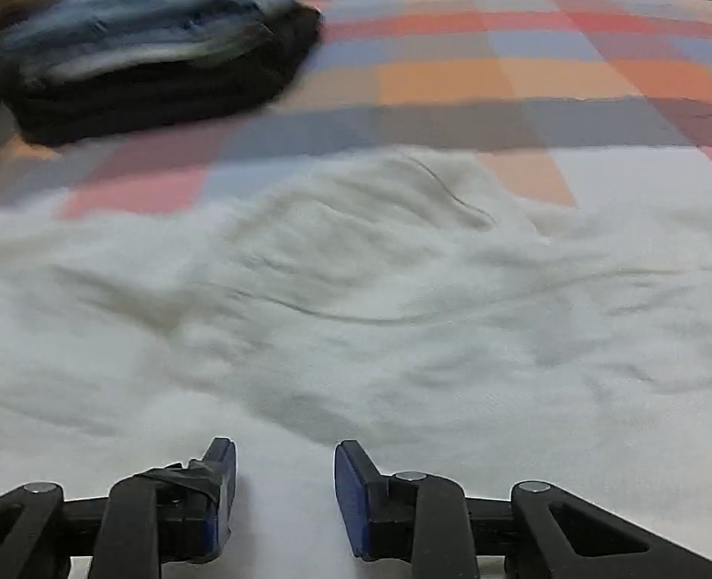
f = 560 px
dist point (415, 126) to point (649, 314) (cm) ... 22.5
point (415, 126)/point (649, 314) farther from lens ... point (415, 126)
point (352, 305) range from camera (cm) ... 21.1
